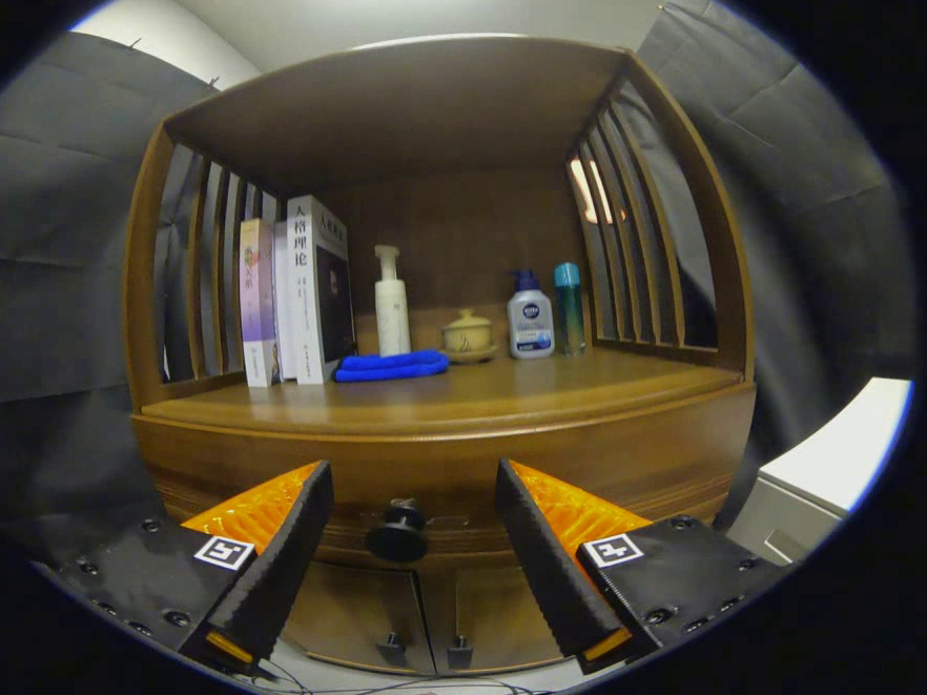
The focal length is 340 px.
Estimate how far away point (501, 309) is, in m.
0.548
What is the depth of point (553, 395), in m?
0.242
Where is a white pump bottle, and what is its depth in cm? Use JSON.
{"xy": [390, 288], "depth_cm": 46.5}
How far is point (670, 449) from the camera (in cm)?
17.7
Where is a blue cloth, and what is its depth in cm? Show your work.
Position in the image: (423, 362)
Edge pixels: (337, 370), (448, 362)
Size in pixels = √((448 − 337)² + (370 − 362)²) = 111 px
Physical size ≈ 13.2 cm
Distance = focal length × physical size ÷ size in pixels = 340 × 13.2 ÷ 111 = 40.4 cm
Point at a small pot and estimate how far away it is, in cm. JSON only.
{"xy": [469, 328], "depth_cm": 46.0}
